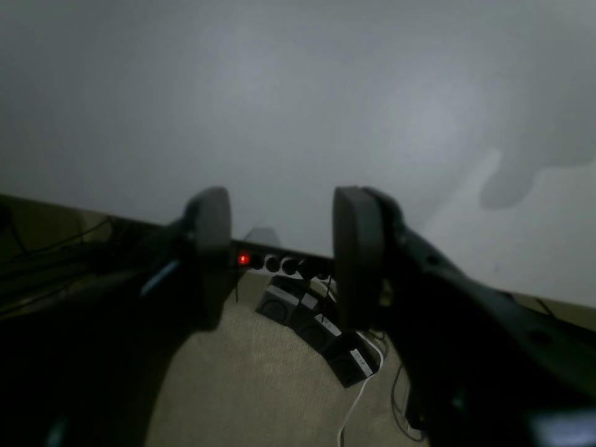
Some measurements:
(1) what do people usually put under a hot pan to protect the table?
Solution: a trivet or heat mat
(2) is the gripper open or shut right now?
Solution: open
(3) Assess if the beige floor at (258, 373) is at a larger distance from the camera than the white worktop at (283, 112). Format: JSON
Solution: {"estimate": true}
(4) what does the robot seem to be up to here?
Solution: it seems to be hovering near the edge of an empty tabletop, with no clear task under way.
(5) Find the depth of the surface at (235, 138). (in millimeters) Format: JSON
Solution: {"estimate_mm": 171}
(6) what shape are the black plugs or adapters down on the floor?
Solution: boxy, roughly rectangular
